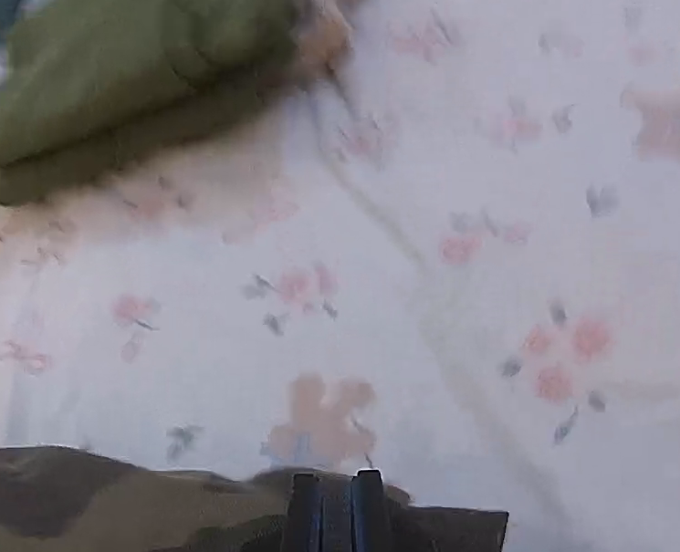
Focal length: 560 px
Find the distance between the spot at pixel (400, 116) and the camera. 34.3 centimeters
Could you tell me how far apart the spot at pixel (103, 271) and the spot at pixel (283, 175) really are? 13.4 centimeters
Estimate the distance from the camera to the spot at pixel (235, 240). 32.9 centimeters
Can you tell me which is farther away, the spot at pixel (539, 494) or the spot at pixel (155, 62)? the spot at pixel (155, 62)
